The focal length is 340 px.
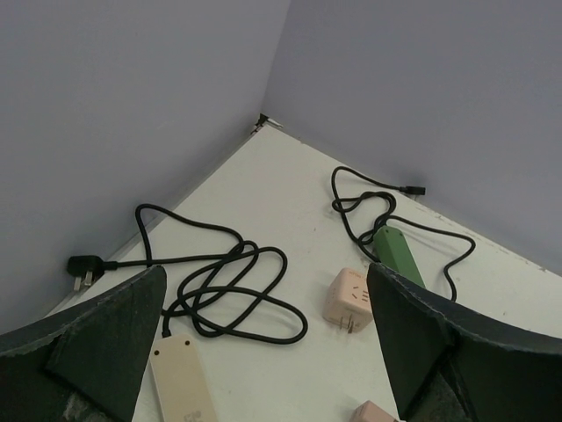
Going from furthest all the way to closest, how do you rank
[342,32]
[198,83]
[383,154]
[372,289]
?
[383,154], [342,32], [198,83], [372,289]

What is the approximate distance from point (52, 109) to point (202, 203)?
0.897 ft

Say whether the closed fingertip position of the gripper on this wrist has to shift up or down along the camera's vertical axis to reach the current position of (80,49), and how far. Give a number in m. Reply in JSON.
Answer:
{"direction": "up", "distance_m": 0.163}

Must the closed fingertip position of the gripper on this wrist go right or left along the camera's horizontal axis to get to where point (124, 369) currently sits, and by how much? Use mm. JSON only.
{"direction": "left", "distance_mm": 44}

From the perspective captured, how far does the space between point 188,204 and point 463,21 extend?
0.530m

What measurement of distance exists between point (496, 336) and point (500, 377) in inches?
0.57

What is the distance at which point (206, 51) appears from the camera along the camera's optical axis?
46.3 cm

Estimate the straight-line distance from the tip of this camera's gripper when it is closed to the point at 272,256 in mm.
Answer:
369

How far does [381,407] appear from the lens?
40.8 cm

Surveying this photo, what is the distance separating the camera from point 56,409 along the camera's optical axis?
0.076m

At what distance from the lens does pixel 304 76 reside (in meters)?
0.706

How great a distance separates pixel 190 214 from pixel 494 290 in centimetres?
54.4

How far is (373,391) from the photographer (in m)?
0.418

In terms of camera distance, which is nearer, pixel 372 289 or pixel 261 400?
pixel 372 289

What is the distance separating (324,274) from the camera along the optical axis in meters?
0.519

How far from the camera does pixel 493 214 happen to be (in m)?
0.713

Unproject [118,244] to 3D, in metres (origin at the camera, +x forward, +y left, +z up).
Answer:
(0.470, 0.233, -0.043)

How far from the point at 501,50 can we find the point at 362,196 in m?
0.328

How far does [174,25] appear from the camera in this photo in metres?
0.377

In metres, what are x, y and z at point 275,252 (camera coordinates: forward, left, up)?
(0.520, 0.017, -0.059)

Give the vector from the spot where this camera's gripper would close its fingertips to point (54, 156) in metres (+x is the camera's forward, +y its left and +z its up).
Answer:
(0.168, 0.208, 0.078)

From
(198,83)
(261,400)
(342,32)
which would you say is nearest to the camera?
(261,400)

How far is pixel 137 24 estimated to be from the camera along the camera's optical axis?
32.8 cm

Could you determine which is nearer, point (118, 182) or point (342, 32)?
point (118, 182)

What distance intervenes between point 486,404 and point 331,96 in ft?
2.299

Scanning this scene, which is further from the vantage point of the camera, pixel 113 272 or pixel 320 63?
pixel 320 63

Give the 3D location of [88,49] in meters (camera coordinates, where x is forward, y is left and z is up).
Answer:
(0.292, 0.171, 0.141)
